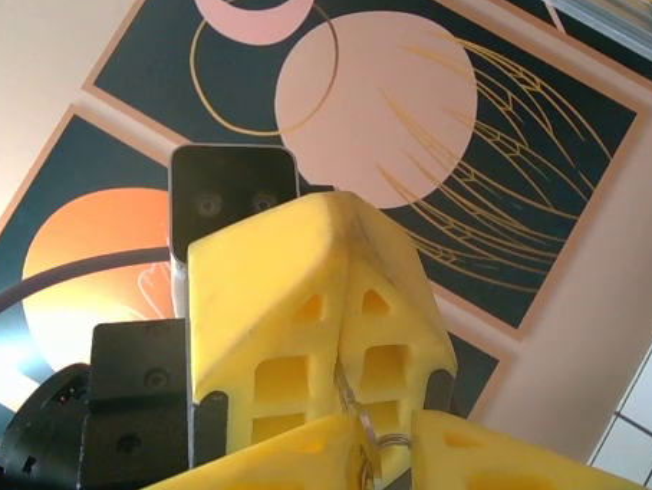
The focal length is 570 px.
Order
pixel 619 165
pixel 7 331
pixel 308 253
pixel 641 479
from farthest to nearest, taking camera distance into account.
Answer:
pixel 7 331, pixel 619 165, pixel 641 479, pixel 308 253

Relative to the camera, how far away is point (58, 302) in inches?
28.47

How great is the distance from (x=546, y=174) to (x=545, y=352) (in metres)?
0.215

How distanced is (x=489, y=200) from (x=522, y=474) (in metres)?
0.641

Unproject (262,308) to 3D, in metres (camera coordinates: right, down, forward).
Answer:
(-0.010, 0.010, 0.095)

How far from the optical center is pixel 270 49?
0.711 m

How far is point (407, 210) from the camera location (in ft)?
2.259

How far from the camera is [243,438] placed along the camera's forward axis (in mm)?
105

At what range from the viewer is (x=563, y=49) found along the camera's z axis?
0.677m

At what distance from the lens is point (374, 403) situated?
11.0 cm

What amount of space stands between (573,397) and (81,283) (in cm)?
60.9

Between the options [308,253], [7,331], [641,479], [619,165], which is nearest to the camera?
[308,253]

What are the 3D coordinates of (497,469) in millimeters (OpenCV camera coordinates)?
(21, 28, 70)

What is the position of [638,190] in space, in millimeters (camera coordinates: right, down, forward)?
(380, -66, 658)

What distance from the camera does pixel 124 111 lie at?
2.375 ft

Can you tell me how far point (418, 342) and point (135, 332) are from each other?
92 millimetres

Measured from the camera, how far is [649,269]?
648 millimetres

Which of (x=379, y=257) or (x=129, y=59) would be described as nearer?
(x=379, y=257)

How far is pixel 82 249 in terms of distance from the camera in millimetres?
724

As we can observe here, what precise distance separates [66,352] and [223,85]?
14.95 inches

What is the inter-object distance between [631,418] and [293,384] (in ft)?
1.822

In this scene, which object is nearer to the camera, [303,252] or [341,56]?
[303,252]

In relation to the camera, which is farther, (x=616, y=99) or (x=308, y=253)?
(x=616, y=99)
